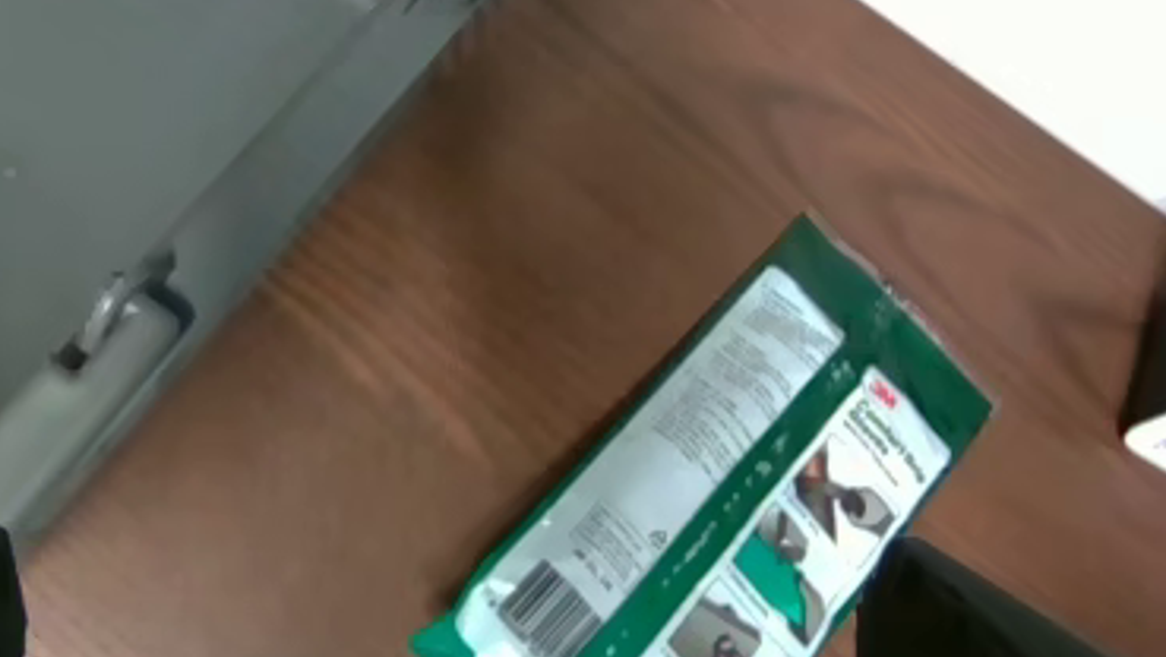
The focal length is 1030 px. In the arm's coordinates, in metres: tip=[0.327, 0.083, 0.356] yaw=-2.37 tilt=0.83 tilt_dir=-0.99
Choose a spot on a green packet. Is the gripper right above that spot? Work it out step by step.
Green packet: pixel (630, 636)
Spot straight below the gripper: (265, 607)
Offset right in the picture: about 0.149 m
Offset up in the picture: about -0.009 m
Picture right, in the arm's axes = (cos(yaw), sin(yaw)) = (cos(-2.37), sin(-2.37)) = (-0.717, -0.697)
Picture up, in the arm's axes = (-sin(yaw), cos(yaw)) = (0.697, -0.717)
Move = offset right * picture right + offset up * picture up = 0.149 * (-0.717, -0.697) + (-0.009) * (0.697, -0.717) = (-0.113, -0.097) m
Target = tip + move = (0.327, 0.083) + (-0.113, -0.097) = (0.214, -0.014) m
Length of the move = sqrt((-0.113)^2 + (-0.097)^2) = 0.149 m
Lined up (within 0.02 m)? 0.149 >= 0.02, so no
